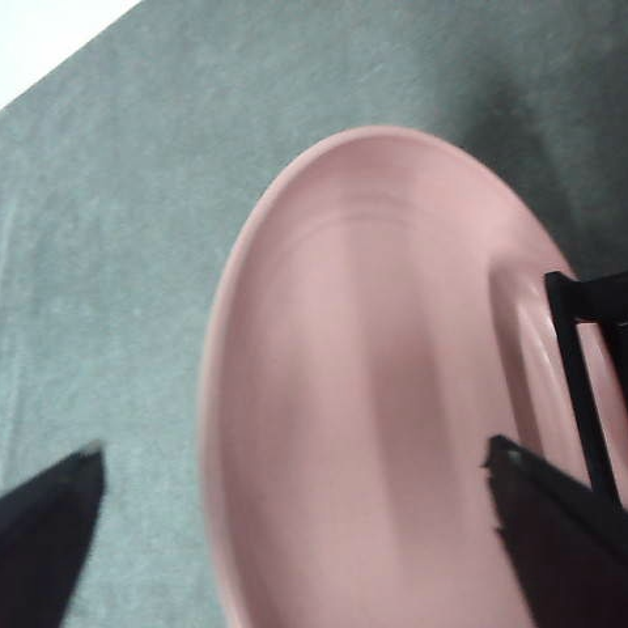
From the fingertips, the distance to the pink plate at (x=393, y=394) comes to 8.1 cm.
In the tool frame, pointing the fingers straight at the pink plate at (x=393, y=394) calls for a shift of 3.1 cm to the right and 2.3 cm down.
